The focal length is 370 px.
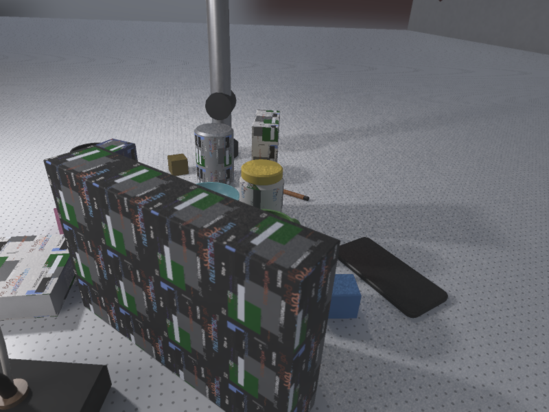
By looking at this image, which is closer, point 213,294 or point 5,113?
point 213,294

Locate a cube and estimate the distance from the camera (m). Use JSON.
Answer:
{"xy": [344, 297], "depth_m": 0.432}

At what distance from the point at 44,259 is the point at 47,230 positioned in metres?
0.136

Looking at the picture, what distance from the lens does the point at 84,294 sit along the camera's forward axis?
43.2cm

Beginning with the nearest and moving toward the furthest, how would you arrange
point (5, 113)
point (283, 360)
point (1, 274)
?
point (283, 360)
point (1, 274)
point (5, 113)

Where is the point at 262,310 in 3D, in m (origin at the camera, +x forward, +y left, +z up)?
(0.252, 0.008, -0.071)

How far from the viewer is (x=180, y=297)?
12.14 inches

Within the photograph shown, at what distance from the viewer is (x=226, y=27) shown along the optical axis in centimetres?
73.8

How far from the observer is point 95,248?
1.201 ft

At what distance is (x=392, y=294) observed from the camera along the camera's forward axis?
1.570 ft

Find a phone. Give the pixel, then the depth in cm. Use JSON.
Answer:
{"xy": [391, 277], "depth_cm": 50.8}

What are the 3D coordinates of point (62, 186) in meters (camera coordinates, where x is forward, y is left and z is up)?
(0.354, 0.202, 0.019)

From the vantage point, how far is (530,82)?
76.64 inches

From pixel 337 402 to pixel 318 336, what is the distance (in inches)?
4.43

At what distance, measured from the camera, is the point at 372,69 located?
6.757 feet

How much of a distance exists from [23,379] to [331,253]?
0.967 ft

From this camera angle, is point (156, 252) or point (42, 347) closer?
point (156, 252)

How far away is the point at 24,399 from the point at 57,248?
0.217m

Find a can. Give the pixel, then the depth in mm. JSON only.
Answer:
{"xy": [215, 153], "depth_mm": 695}

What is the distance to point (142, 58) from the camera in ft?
6.717
